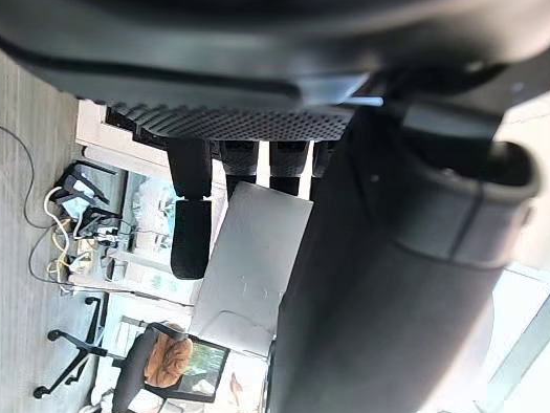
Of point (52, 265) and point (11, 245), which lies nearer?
point (11, 245)

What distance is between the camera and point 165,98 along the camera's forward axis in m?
0.055

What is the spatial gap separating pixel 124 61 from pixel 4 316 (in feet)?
5.357

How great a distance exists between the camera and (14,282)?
121.2 centimetres

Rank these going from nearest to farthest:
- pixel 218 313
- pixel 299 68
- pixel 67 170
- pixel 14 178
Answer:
pixel 299 68, pixel 218 313, pixel 14 178, pixel 67 170

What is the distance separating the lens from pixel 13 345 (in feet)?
4.235

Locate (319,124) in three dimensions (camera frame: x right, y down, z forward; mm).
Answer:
(12, -21, 85)

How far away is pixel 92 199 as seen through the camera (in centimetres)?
156.1

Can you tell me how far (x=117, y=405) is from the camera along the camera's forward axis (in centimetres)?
159.7

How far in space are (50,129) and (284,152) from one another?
1.427 m

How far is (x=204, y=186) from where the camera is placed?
136 mm

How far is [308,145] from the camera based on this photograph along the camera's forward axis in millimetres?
134

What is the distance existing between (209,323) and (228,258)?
2.5cm

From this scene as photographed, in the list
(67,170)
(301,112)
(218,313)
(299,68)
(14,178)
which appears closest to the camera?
(299,68)

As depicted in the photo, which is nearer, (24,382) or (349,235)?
(349,235)

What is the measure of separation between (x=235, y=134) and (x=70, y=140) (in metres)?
1.564

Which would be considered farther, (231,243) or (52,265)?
(52,265)

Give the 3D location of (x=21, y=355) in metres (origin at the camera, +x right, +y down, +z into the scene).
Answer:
(-1.163, 0.685, 1.359)

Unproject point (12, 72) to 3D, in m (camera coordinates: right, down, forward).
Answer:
(-0.819, -0.415, 0.991)

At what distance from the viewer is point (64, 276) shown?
5.145 feet

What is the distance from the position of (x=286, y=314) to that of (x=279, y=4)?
5.6 centimetres

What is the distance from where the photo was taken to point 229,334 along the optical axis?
0.367 feet
